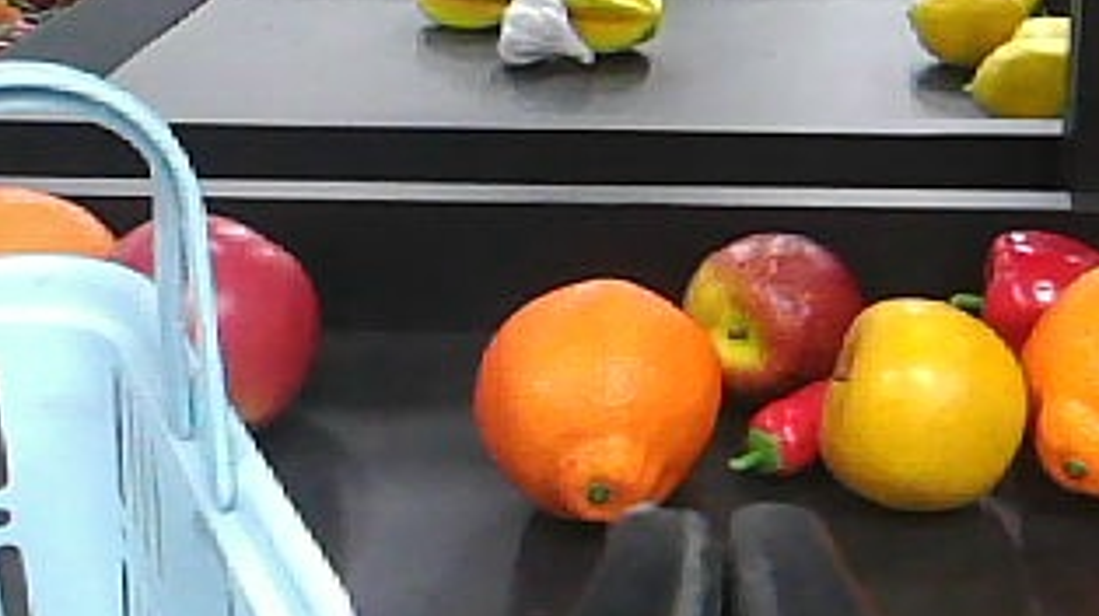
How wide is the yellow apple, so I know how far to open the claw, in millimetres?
72 mm

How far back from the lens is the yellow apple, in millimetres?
633 mm

